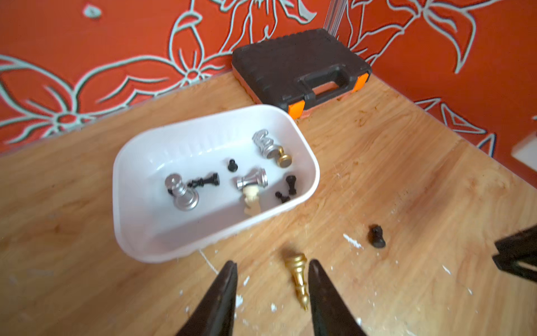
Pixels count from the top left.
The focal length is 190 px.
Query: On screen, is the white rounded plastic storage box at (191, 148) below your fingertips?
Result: No.
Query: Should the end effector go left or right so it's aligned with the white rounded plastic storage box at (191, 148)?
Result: left
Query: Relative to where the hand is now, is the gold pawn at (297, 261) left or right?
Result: I'd say right.
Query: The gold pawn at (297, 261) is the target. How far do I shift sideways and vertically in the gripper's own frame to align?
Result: Go 3.2 cm right and 11.9 cm down.
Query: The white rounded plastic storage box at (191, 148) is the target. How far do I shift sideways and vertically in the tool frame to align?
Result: It's 12.9 cm left and 3.0 cm down.
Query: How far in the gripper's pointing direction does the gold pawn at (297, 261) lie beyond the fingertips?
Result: About 9.3 cm.
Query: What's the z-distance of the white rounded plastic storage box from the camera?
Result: 30.2 cm or so.
